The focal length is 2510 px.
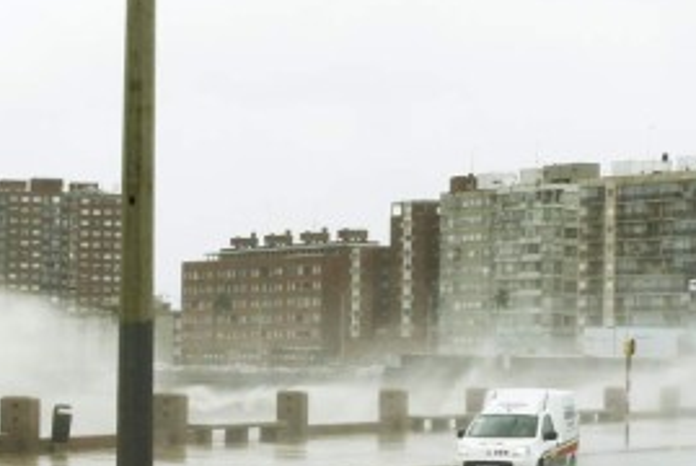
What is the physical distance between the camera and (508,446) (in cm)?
4647

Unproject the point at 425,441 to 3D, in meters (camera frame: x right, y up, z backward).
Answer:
(2.26, -6.07, -73.05)

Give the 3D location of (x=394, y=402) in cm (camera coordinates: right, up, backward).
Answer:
(141, -511, -7570)

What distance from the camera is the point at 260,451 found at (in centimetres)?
6199

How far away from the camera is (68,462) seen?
175ft

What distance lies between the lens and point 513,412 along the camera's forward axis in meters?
47.9

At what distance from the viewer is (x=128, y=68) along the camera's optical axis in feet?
63.7

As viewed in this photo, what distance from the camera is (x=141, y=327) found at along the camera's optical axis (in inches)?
762

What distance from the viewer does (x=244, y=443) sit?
66.4 metres

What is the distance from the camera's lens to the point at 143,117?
19348 millimetres

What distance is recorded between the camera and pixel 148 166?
19.4 meters
